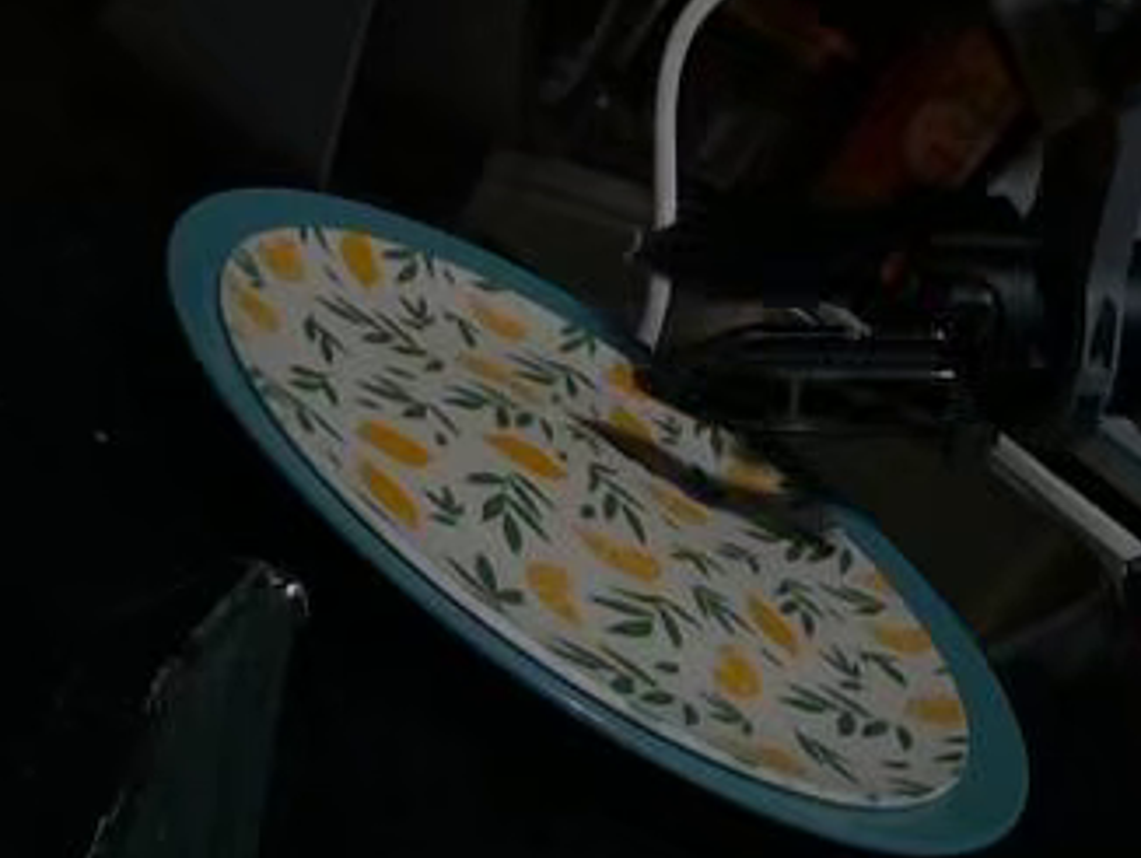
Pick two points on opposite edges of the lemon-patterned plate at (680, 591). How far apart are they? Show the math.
Real size ≈ 19.6 cm
Edges: (190, 218), (994, 831)
Apparent size = √((994 - 190)² + (831 - 218)²) = 1011 px
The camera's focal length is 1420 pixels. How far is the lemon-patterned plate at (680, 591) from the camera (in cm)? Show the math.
Distance = focal length × real size / apparent size = 1420 × 19.6 / 1011 = 27.5 cm
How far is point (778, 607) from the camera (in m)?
0.307
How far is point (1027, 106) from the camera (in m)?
0.340
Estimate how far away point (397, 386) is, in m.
0.292
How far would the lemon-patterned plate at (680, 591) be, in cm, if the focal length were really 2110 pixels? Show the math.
Distance = focal length × real size / apparent size = 2110 × 19.6 / 1011 = 40.9 cm
